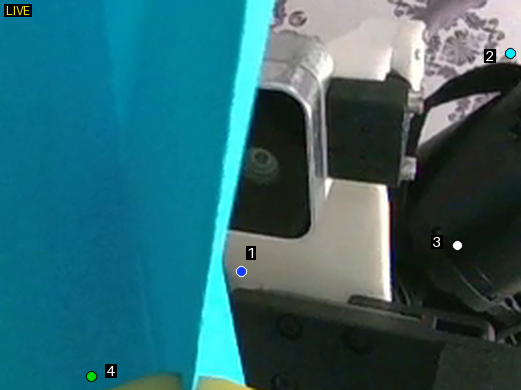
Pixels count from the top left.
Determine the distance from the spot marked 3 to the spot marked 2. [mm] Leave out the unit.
462
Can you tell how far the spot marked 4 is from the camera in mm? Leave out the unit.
124
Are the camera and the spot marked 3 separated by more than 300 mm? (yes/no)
no
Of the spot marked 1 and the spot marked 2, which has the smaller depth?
spot marked 1
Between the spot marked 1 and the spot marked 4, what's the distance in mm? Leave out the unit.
109
